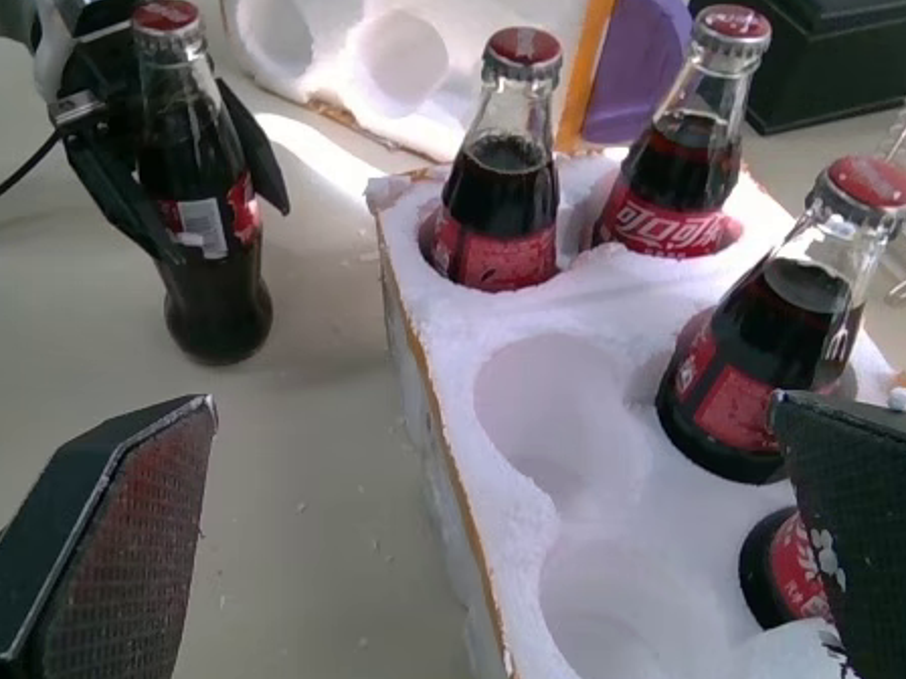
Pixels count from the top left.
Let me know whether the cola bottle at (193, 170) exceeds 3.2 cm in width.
yep
